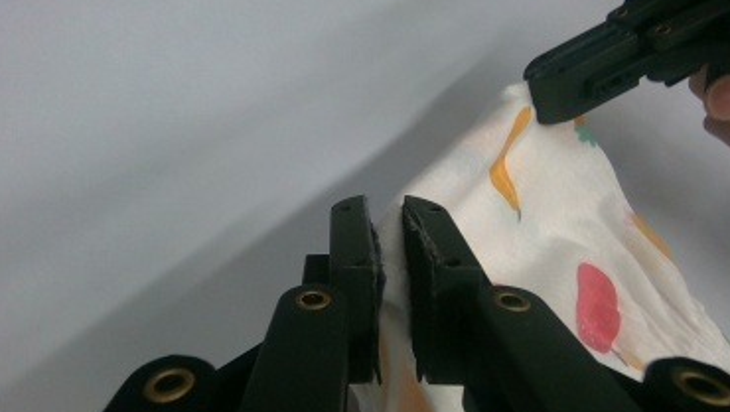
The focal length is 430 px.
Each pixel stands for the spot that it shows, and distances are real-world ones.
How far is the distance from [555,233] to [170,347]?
0.492 feet

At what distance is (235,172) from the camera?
0.561 feet

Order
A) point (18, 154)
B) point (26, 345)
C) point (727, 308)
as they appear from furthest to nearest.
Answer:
point (727, 308), point (18, 154), point (26, 345)

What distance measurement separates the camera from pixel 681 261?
0.242m

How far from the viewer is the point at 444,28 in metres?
0.281

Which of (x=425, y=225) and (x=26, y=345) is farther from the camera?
(x=26, y=345)

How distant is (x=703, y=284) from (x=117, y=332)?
282mm

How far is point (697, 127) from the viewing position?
0.332 metres

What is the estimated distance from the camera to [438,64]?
0.258 meters

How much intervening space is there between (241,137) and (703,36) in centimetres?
18.1

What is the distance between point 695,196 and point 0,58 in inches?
14.85

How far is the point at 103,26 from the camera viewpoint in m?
0.184

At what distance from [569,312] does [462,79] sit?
0.499 feet

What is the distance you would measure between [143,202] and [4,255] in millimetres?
43

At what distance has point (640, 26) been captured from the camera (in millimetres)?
169

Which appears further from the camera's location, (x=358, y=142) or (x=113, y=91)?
(x=358, y=142)

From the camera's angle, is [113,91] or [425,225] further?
[113,91]

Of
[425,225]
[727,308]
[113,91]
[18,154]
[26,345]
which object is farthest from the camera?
[727,308]

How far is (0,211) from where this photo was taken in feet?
0.435

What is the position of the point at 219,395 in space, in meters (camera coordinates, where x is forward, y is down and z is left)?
(0.058, 0.026, 0.020)

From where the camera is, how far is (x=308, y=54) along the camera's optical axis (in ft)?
0.727

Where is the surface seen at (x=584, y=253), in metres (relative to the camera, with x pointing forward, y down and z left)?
(0.180, 0.020, -0.090)

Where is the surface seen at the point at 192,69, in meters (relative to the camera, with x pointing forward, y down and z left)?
(0.189, -0.061, 0.078)
